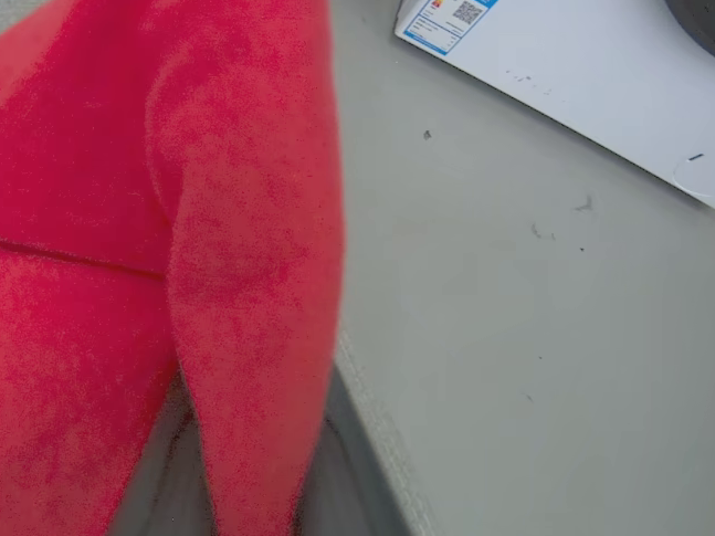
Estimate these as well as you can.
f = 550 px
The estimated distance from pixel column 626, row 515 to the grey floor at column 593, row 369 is 17.4 centimetres.
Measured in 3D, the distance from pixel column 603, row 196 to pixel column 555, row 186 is 9.3 centimetres.
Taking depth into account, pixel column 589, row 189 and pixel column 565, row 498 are 44.2 centimetres apart.
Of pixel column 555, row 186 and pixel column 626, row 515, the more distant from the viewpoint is pixel column 555, row 186.
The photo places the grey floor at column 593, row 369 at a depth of 75.8 centimetres.
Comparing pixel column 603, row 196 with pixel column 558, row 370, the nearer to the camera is pixel column 558, row 370.
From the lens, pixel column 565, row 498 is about 67.4 centimetres away.
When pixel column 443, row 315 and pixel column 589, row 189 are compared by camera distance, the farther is pixel column 589, row 189.
